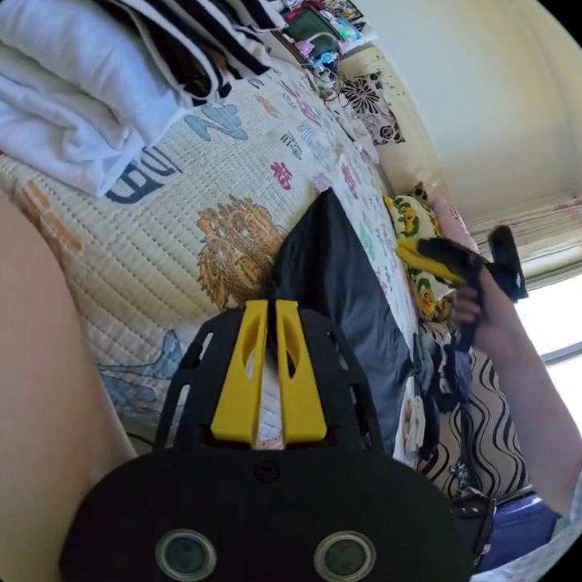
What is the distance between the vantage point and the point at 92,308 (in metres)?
0.126

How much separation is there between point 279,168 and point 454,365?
4.457 feet

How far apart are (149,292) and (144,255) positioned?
0.104 feet

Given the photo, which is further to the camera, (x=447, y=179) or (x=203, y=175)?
(x=447, y=179)

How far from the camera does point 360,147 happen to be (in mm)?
1646

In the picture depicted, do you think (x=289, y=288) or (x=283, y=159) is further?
(x=283, y=159)

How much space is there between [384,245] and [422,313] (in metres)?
1.063

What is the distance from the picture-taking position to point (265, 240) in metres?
0.325

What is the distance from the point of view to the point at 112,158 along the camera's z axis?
12.8 centimetres

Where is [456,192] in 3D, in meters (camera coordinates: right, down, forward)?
(2.273, -1.336, 2.434)

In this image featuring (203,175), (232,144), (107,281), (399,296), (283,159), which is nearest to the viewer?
(107,281)

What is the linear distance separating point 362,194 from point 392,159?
1.819 m

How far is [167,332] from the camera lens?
17.1 cm

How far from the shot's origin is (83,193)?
0.117 meters

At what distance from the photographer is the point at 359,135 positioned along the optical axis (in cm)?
170.3

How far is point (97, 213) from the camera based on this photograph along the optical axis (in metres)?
0.128

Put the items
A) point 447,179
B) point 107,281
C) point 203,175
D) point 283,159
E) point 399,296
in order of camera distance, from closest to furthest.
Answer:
point 107,281
point 203,175
point 283,159
point 399,296
point 447,179

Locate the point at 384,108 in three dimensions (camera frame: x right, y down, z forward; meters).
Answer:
(0.990, -1.842, 1.741)

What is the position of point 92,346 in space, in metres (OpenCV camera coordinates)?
(-0.149, 0.041, 0.124)

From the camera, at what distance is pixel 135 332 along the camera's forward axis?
0.498 feet

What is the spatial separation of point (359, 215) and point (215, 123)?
0.677 metres

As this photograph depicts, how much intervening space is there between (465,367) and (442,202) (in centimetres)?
183.9
